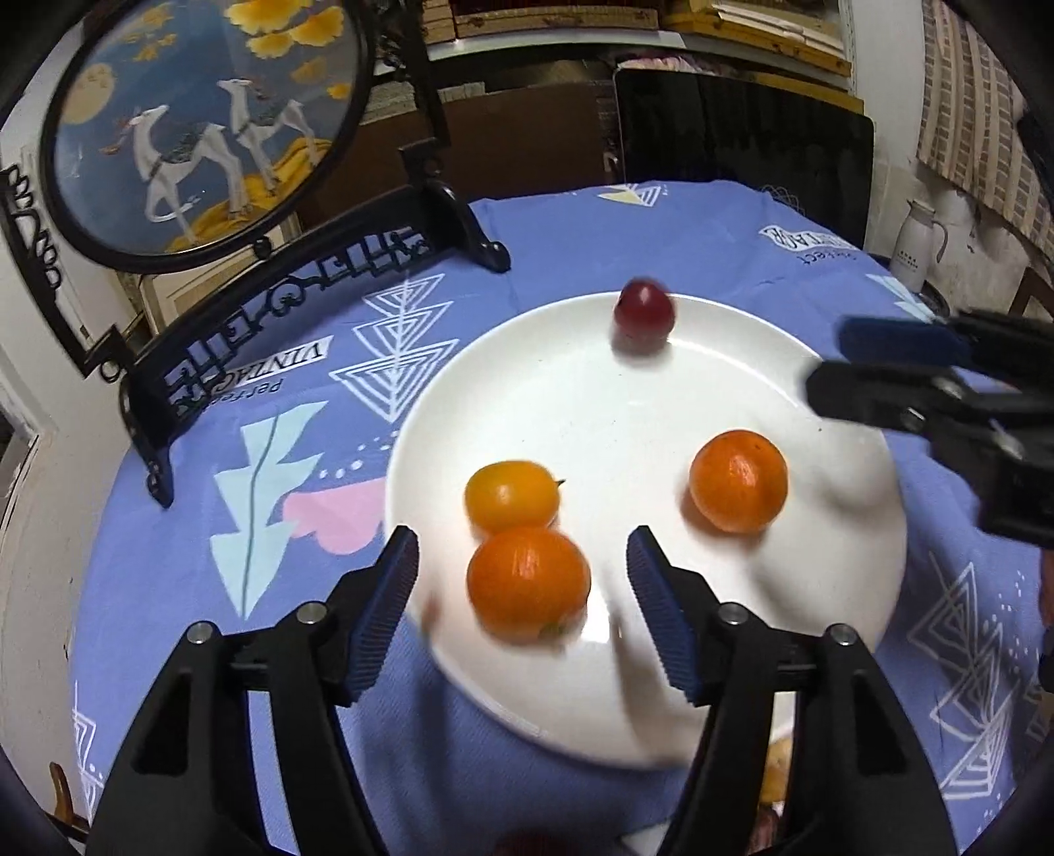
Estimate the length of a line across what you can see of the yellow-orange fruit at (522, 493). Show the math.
Real span ≈ 3.9 cm
Edges: (464, 503), (558, 488)
Apparent span = √((558 − 464)² + (503 − 488)²) = 95 px
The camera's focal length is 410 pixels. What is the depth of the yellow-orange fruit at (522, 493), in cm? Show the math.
Depth = focal length × real span / apparent span = 410 × 3.9 / 95 = 16.8 cm
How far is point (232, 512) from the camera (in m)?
0.221
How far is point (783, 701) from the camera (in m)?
0.100
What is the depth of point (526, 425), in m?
0.222
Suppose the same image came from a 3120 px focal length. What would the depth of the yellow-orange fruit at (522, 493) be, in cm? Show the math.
Depth = focal length × real span / apparent span = 3120 × 3.9 / 95 = 128.1 cm
